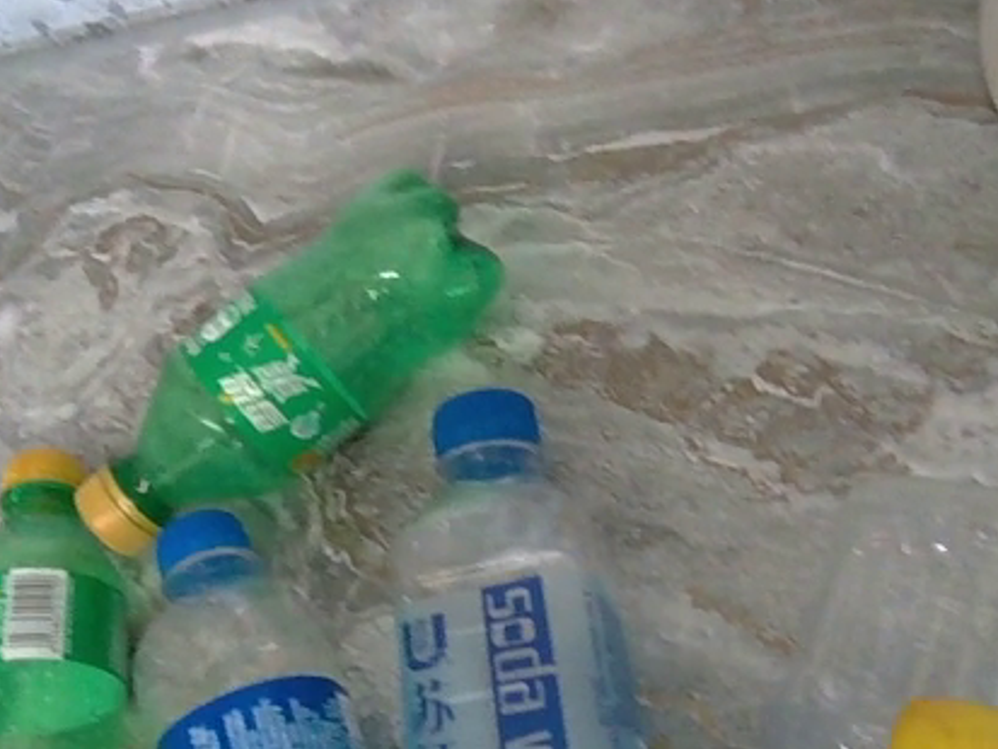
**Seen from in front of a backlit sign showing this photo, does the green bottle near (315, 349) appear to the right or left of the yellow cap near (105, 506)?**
Right

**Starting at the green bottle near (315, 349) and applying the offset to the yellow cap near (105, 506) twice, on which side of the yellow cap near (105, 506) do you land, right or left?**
Left

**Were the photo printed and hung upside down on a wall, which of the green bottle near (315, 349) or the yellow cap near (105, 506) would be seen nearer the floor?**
The green bottle

